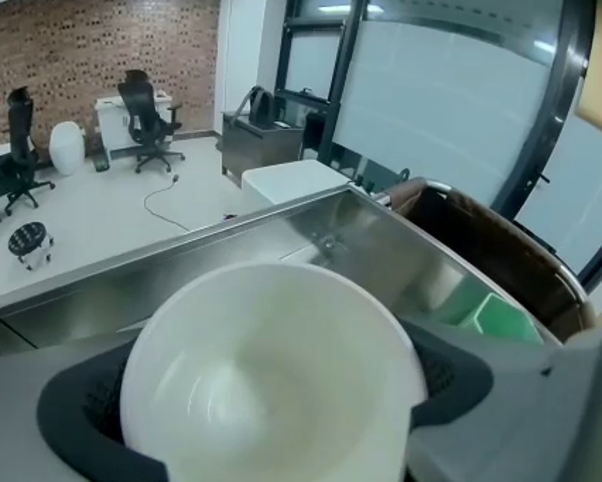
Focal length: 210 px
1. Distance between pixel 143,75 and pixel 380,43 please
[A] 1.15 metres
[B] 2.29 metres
B
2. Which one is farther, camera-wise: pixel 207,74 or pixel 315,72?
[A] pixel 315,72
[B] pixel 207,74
B
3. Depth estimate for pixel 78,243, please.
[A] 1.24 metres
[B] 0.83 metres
A
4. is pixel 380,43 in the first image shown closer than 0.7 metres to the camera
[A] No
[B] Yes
A
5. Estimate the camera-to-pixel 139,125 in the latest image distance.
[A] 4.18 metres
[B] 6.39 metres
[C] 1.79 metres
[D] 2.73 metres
C
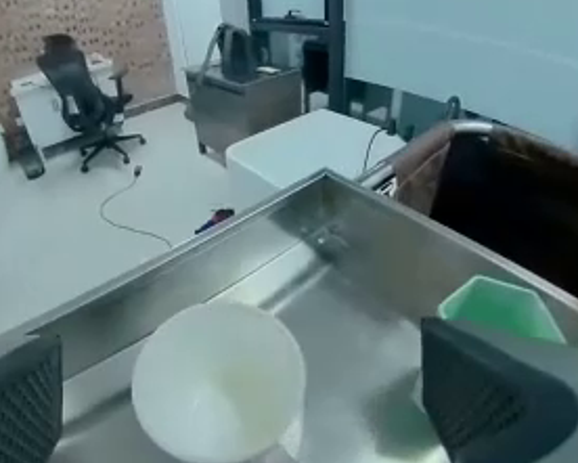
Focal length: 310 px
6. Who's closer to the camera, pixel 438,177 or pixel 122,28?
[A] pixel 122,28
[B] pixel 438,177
B
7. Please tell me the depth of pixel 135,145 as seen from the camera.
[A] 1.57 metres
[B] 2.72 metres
B
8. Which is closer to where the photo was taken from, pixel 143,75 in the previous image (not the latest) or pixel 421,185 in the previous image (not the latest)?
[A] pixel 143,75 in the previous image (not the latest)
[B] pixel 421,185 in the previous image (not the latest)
B
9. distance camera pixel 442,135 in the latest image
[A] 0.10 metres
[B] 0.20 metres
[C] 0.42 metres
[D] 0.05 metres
C
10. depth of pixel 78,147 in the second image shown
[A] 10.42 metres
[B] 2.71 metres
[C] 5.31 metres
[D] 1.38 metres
B
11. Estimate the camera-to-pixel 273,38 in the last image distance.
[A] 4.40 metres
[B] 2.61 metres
B
